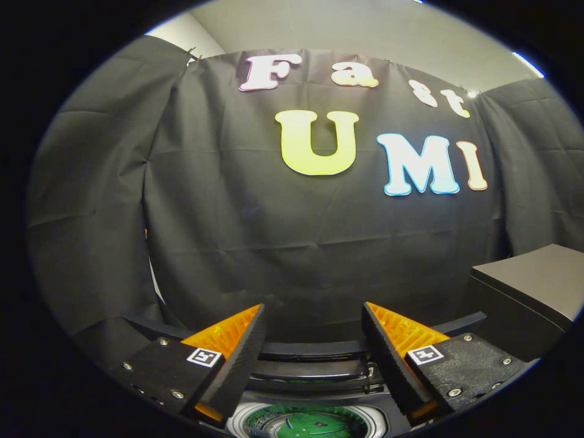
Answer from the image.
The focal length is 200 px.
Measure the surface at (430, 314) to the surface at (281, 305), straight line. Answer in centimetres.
69.5 cm.
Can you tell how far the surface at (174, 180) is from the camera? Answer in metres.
0.584 m.
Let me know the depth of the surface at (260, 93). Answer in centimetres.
67.6 cm.
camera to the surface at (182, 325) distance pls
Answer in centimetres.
59.1 cm.
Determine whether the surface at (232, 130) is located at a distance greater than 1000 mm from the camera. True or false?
False.
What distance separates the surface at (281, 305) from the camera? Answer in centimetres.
67.1 cm.
